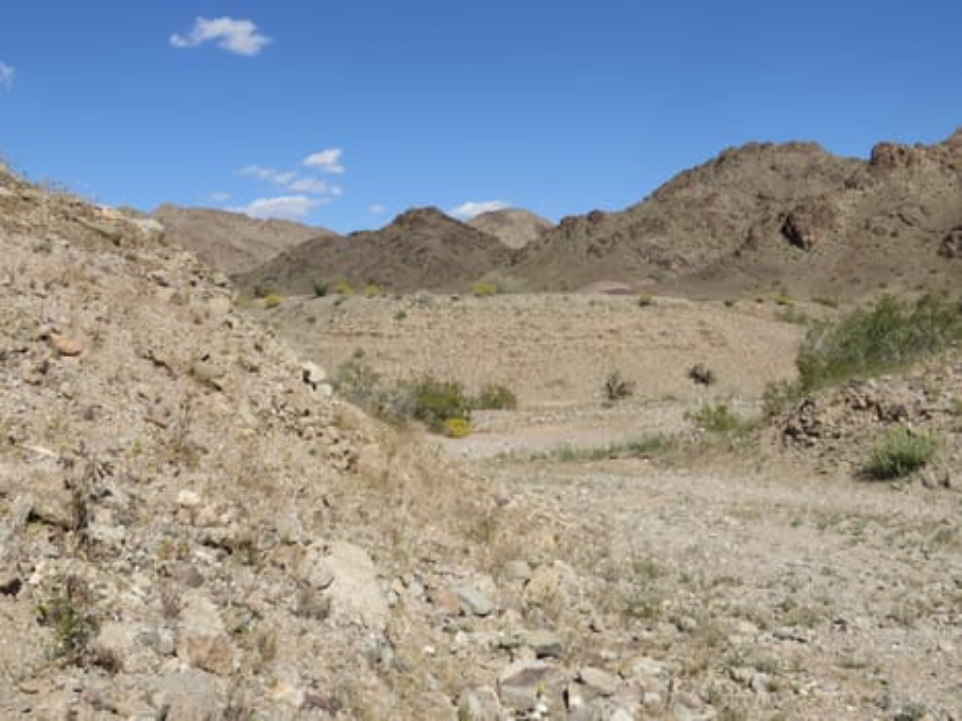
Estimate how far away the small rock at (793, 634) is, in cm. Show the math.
Endpoints: (771, 632), (809, 638)
Actual size ≈ 25.0 cm
Apparent size = √((809 - 771)² + (638 - 632)²) = 38 px
Focal length ≈ 980 px
Depth = focal length · actual size / apparent size = 980 · 25.0 / 38 = 644.7 cm
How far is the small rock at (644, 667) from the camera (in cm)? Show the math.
Endpoints: (629, 667), (663, 668)
Actual size ≈ 20.0 cm
Apparent size = √((663 - 629)² + (668 - 667)²) = 34 px
Depth = focal length · actual size / apparent size = 980 · 20.0 / 34 = 576.5 cm
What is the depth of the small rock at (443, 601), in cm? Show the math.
Endpoints: (430, 601), (460, 601)
Actual size ≈ 18.1 cm
Apparent size = 460 - 430 = 30 px
Depth = focal length · actual size / apparent size = 980 · 18.1 / 30 = 591.3 cm
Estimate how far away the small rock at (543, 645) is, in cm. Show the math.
Endpoints: (524, 643), (562, 643)
Actual size ≈ 21.7 cm
Apparent size = 562 - 524 = 38 px
Depth = focal length · actual size / apparent size = 980 · 21.7 / 38 = 559.6 cm
